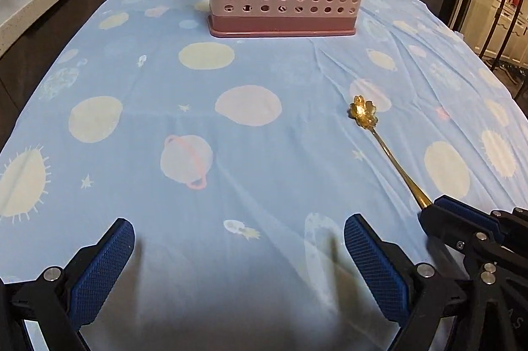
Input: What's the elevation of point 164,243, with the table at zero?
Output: approximately 0 mm
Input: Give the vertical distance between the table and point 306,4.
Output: approximately 37 mm
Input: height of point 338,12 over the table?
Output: approximately 27 mm
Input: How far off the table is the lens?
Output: approximately 134 mm
